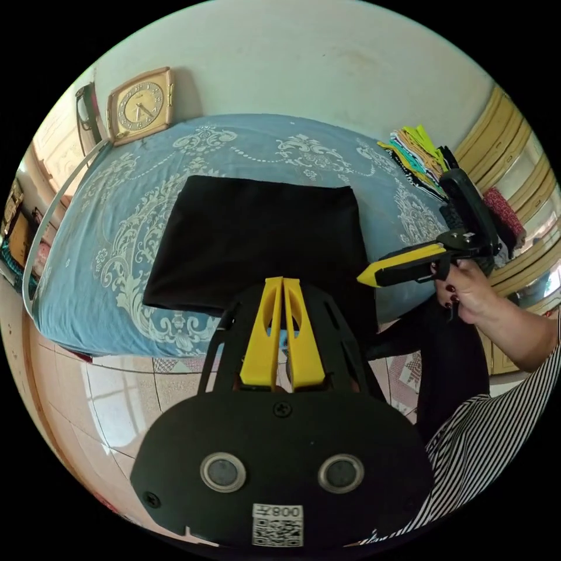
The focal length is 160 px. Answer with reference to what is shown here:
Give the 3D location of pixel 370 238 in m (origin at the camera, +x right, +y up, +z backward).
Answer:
(0.252, 0.138, -0.422)

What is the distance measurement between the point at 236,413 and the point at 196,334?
0.288m

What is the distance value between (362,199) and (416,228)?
0.873ft

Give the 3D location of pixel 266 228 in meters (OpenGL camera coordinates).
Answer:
(-0.033, 0.123, -0.333)

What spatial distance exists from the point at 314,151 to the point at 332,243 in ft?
1.657

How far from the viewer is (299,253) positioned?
0.338 meters

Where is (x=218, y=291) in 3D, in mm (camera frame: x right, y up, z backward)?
(-104, -8, -262)

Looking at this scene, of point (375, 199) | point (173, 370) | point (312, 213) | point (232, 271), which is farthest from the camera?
point (173, 370)

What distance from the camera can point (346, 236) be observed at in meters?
0.374

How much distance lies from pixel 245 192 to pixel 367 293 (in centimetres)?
34.4

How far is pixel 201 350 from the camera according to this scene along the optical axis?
0.293 m

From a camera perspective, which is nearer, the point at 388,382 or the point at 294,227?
the point at 294,227

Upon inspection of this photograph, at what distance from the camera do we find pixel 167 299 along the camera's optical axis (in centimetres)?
23.6

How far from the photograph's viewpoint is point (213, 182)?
12.26 inches

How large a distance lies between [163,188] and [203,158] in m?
0.186

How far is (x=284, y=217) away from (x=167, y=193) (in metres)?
0.375

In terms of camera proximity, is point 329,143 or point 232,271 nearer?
point 232,271

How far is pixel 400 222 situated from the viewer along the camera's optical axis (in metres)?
0.484

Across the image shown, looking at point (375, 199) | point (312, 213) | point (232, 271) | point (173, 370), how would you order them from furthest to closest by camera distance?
point (173, 370), point (375, 199), point (312, 213), point (232, 271)

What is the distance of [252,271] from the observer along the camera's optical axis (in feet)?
0.968

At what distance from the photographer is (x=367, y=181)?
53.6 cm

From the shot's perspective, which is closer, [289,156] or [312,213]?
[312,213]

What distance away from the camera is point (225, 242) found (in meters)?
0.301
